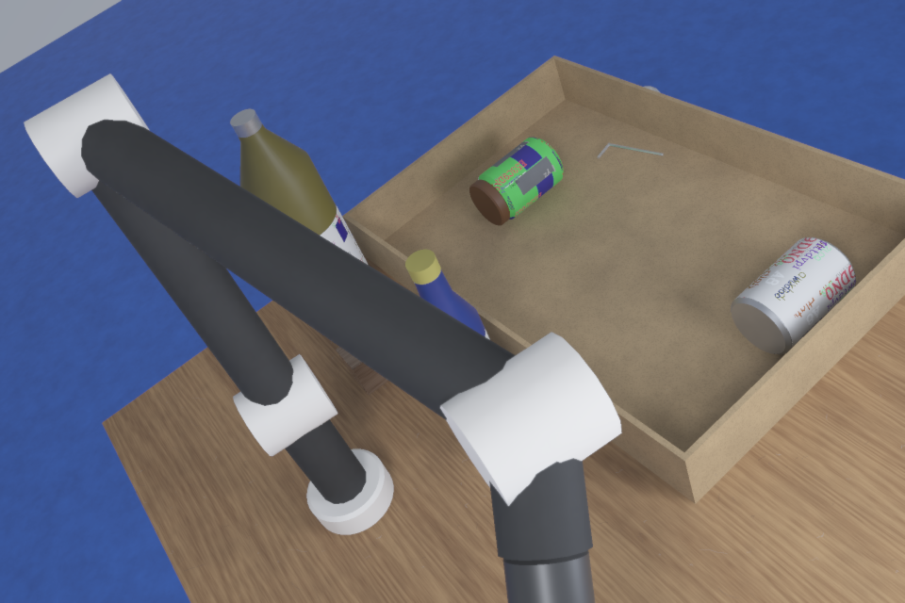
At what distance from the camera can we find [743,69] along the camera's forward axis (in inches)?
108.50

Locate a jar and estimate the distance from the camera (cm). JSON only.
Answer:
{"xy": [517, 181], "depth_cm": 114.7}

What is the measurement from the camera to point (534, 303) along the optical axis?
42.27 inches

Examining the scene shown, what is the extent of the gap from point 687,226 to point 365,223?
0.429 m

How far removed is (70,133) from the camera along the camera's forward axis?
2.145 feet

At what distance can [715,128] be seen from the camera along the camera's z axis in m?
1.105

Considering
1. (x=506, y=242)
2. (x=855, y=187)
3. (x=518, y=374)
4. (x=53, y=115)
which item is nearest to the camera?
(x=518, y=374)

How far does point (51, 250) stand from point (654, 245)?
2.863 metres

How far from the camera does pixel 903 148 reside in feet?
7.604

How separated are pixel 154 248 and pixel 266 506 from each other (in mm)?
393

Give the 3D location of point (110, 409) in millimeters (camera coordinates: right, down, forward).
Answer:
(-1006, 318, 2610)

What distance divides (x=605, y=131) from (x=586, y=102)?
69 mm

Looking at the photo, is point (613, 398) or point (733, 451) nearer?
point (733, 451)

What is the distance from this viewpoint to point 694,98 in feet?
8.971

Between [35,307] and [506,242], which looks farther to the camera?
[35,307]

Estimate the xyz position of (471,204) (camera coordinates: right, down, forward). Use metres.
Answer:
(0.027, -0.135, 1.241)

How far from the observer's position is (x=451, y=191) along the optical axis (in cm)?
127.6

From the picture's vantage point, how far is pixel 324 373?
3.643 feet
